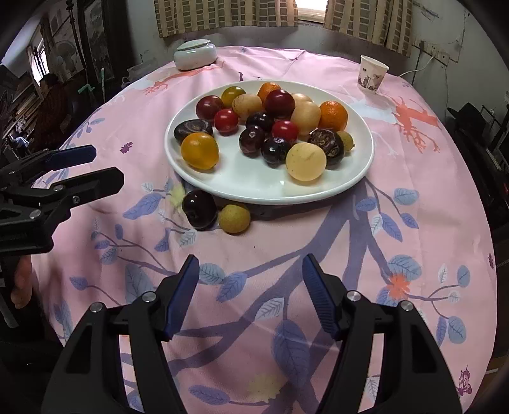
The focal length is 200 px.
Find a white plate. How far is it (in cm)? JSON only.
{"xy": [242, 178], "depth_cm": 19.6}
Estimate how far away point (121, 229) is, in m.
0.174
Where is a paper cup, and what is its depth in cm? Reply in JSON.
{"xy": [372, 72], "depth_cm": 29.3}
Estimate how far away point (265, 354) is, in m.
0.112
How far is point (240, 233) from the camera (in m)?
0.170
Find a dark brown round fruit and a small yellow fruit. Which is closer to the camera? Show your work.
Dark brown round fruit: at (327, 140), depth ≈ 18.5 cm
Small yellow fruit: at (234, 219), depth ≈ 15.6 cm
Comparison: 15.6 < 18.5
Closer: small yellow fruit
